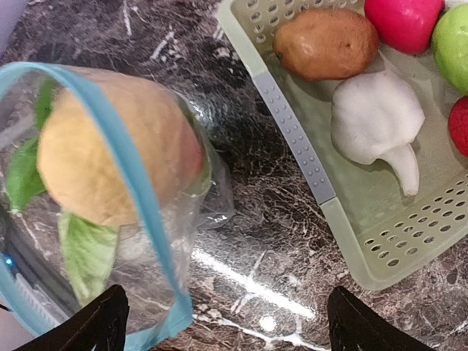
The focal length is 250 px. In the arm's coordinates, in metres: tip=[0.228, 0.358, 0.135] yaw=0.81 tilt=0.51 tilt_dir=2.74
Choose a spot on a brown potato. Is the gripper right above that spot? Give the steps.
Brown potato: pixel (327, 43)
Where the gripper would land: (256, 239)
Gap right in the image ≈ 0.059 m
Gap up in the image ≈ 0.146 m
Image right, in the arm's axes = (cos(yaw), sin(yaw)) = (cos(0.81), sin(0.81)) = (0.689, 0.724)
Image up, in the arm's axes = (-sin(yaw), cos(yaw)) = (-0.724, 0.689)
Move = gap right × image right + gap up × image up = 0.059 × (0.689, 0.724) + 0.146 × (-0.724, 0.689) = (-0.065, 0.143) m
New position = tip + move = (0.228, 0.358) + (-0.065, 0.143) = (0.163, 0.501) m
Length of the move = √((-0.065)² + 0.143²) = 0.157 m
Lined up (within 0.02 m)? 0.157 ≥ 0.02, so no
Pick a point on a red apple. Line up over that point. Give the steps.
Red apple: pixel (404, 22)
Where the gripper would land: (256, 239)
Gap right in the image ≈ 0.128 m
Gap up in the image ≈ 0.170 m
Image right, in the arm's axes = (cos(yaw), sin(yaw)) = (cos(0.81), sin(0.81)) = (0.689, 0.724)
Image up, in the arm's axes = (-sin(yaw), cos(yaw)) = (-0.724, 0.689)
Move = gap right × image right + gap up × image up = 0.128 × (0.689, 0.724) + 0.170 × (-0.724, 0.689) = (-0.035, 0.210) m
New position = tip + move = (0.228, 0.358) + (-0.035, 0.210) = (0.193, 0.568) m
Length of the move = √((-0.035)² + 0.210²) = 0.213 m
Lined up before the move (within 0.02 m)? 0.213 ≥ 0.02, so no
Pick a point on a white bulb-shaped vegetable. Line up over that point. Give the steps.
White bulb-shaped vegetable: pixel (377, 115)
Where the gripper would land: (256, 239)
Gap right in the image ≈ 0.097 m
Gap up in the image ≈ 0.098 m
Image right, in the arm's axes = (cos(yaw), sin(yaw)) = (cos(0.81), sin(0.81)) = (0.689, 0.724)
Image up, in the arm's axes = (-sin(yaw), cos(yaw)) = (-0.724, 0.689)
Move = gap right × image right + gap up × image up = 0.097 × (0.689, 0.724) + 0.098 × (-0.724, 0.689) = (-0.004, 0.138) m
New position = tip + move = (0.228, 0.358) + (-0.004, 0.138) = (0.224, 0.496) m
Length of the move = √((-0.004)² + 0.138²) = 0.138 m
Lined up before the move (within 0.02 m)? 0.138 ≥ 0.02, so no
